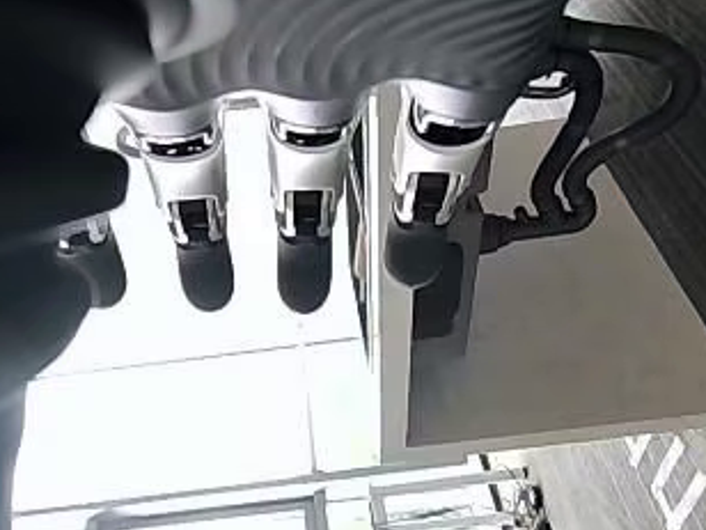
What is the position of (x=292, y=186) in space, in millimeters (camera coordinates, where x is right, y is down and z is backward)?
(-13, -16, -158)

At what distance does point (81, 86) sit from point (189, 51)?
0.65 inches

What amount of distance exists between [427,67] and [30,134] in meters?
0.06

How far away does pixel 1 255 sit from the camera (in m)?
0.06

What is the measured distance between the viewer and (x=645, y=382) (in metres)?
1.26

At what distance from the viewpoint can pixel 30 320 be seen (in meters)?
0.06

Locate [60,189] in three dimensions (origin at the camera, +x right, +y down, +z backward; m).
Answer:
(-0.025, -0.006, -0.061)

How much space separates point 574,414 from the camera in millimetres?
1227

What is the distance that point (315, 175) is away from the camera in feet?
0.51

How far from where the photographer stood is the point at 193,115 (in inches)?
5.30

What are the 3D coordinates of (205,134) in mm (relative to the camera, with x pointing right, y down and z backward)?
(-31, -27, -153)

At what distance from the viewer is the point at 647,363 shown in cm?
128.9

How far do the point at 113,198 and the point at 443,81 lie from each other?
0.05 meters

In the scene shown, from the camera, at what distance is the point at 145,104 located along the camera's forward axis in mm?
100

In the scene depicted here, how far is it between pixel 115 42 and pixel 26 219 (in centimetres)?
1.6

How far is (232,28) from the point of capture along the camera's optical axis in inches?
2.99

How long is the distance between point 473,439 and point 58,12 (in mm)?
1216
